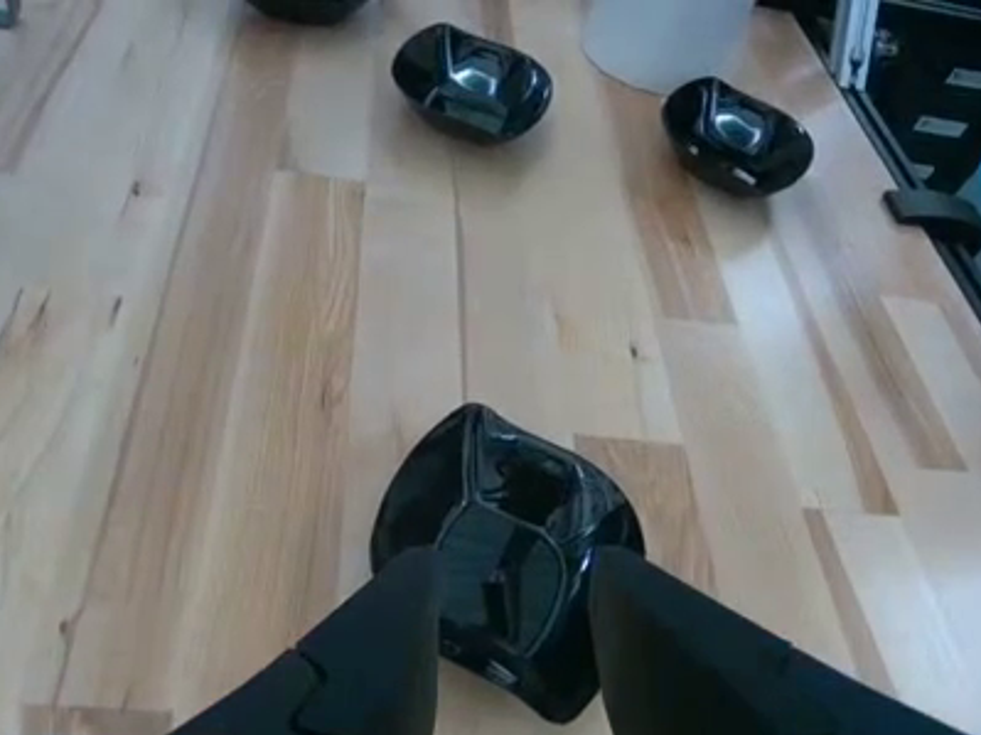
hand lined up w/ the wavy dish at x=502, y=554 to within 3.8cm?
no
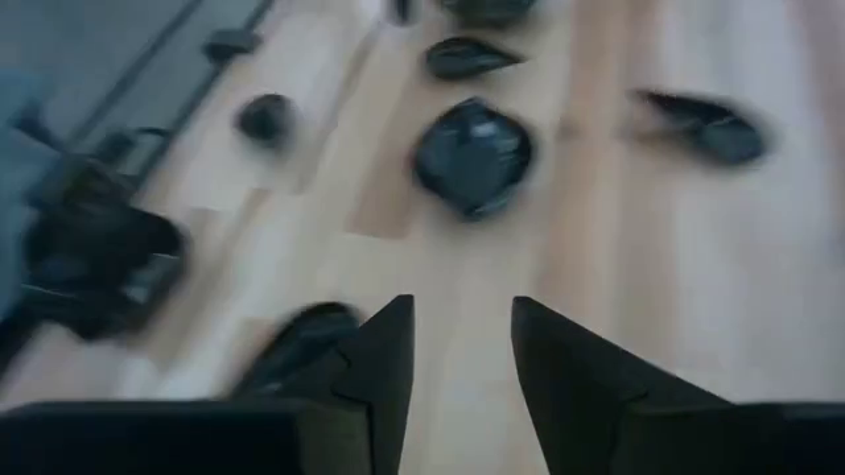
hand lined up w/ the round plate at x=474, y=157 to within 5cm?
yes
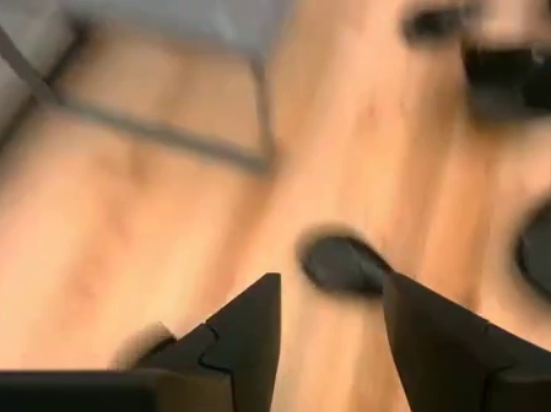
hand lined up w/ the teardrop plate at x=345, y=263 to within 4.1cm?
no
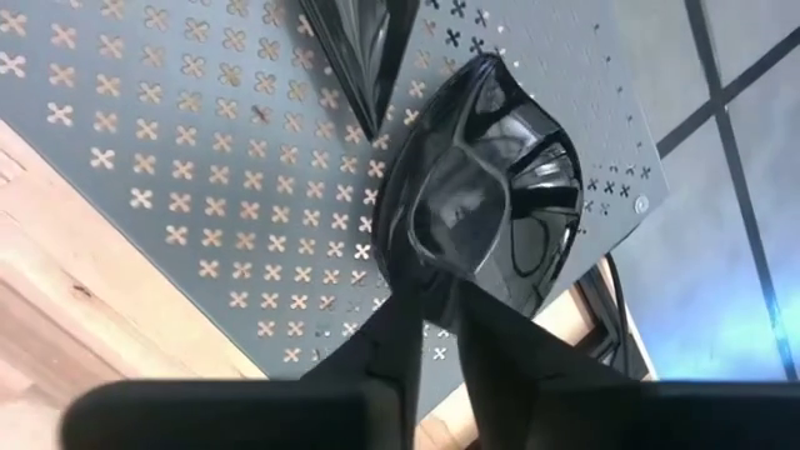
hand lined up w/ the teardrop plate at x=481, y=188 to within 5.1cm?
yes
